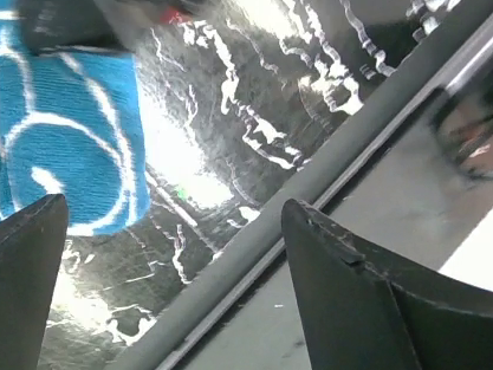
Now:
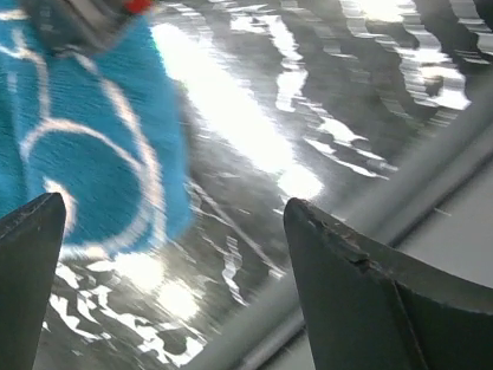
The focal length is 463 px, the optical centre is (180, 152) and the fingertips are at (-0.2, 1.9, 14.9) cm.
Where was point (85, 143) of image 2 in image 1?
[69, 134]
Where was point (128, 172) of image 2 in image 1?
[109, 161]
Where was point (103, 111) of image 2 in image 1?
[86, 106]
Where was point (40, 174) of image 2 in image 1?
[24, 162]
